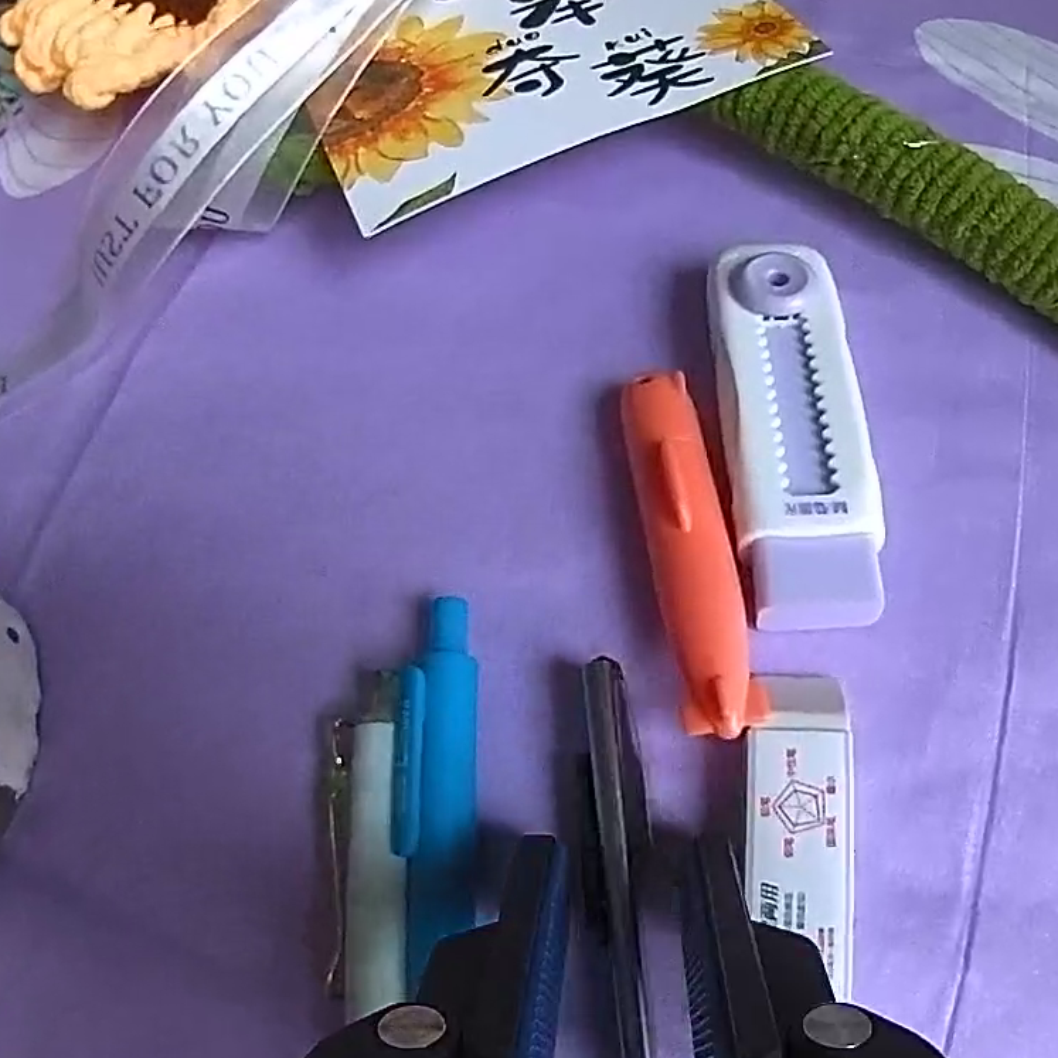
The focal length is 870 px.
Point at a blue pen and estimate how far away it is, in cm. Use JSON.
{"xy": [432, 786], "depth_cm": 12.5}
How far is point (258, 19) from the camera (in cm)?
14.2
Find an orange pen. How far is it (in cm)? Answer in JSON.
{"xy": [687, 553], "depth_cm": 13.2}
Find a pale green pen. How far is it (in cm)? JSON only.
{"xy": [371, 857], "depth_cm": 12.2}
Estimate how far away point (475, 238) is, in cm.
17.9
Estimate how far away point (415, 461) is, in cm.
15.8
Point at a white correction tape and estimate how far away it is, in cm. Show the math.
Position in the image: (793, 439)
Edges: (724, 447), (868, 428)
Size in pixels = sqrt((868 - 724)**2 + (447 - 428)**2) = 145 px
Actual size ~ 2.4 cm
Distance = focal length * actual size / size in pixels = 870 * 2.4 / 145 = 14.4 cm
